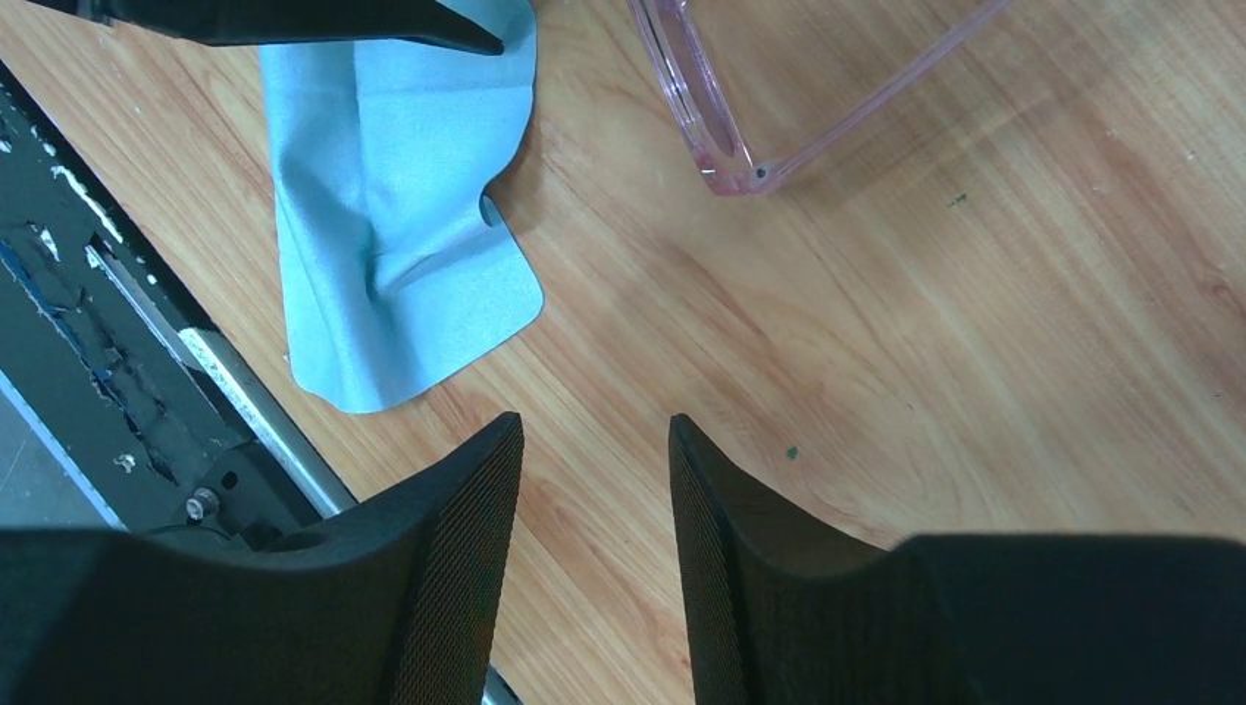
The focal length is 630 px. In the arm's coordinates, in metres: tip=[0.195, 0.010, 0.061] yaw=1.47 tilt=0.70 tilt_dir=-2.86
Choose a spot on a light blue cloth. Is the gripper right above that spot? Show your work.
Light blue cloth: pixel (400, 116)
Going straight down, the gripper lands at: (648, 376)
Gap right in the picture ≈ -0.084 m
Gap up in the picture ≈ 0.080 m
Picture right, in the arm's axes = (cos(yaw), sin(yaw)) = (cos(1.47), sin(1.47)) = (0.101, 0.995)
Picture up, in the arm's axes = (-sin(yaw), cos(yaw)) = (-0.995, 0.101)
Move = gap right · picture right + gap up · picture up = -0.084 · (0.101, 0.995) + 0.080 · (-0.995, 0.101) = (-0.088, -0.075) m
Goal = tip + move = (0.195, 0.010) + (-0.088, -0.075) = (0.107, -0.065) m
Distance to move = √((-0.088)² + (-0.075)²) = 0.116 m
Lined up (within 0.02 m)? 0.116 ≥ 0.02, so no
